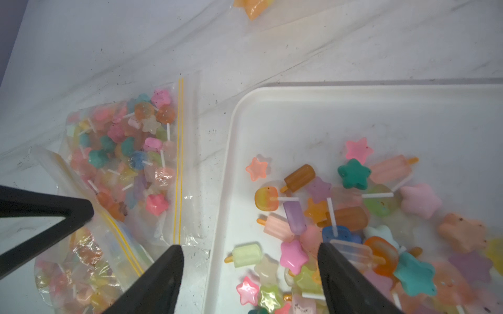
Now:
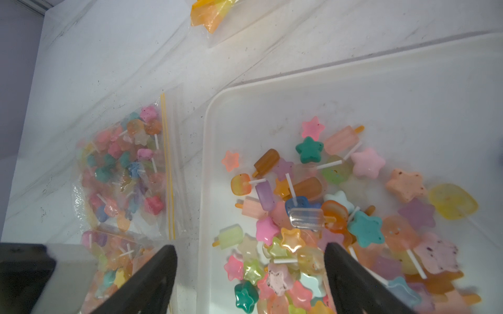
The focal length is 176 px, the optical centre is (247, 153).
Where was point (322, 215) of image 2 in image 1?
[369, 254]
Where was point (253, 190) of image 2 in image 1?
[280, 207]
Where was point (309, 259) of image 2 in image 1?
hidden
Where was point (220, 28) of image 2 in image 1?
[258, 17]
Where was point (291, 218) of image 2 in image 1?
hidden
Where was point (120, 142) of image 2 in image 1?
[124, 125]
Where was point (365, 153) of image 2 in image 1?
[418, 189]
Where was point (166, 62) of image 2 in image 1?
[189, 43]
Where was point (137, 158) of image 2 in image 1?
[143, 147]
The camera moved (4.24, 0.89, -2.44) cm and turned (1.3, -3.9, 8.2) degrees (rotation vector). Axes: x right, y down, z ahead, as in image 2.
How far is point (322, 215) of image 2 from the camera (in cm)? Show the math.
Same point in image 1: (369, 254)
Lens distortion: small, but non-square pixels can throw off triangulation
Depth ~ 14.1 cm
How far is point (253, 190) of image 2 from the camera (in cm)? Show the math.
Same point in image 1: (280, 207)
Lens distortion: small
Corrected for the turn = (280, 207) rotated by (-1.3, 3.9, -8.2) degrees = (301, 206)
Disparity in x = 301 - 253 = 48 px
Pixels from centre = 301 - 247 = 54 px
Depth = (focal length * move right - pixels from centre * move ahead) / disparity = (176 * 4.24 - 54 * (-2.44)) / 48 = (746.24 - (-131.76)) / 48 = 878 / 48 = 18.3 cm
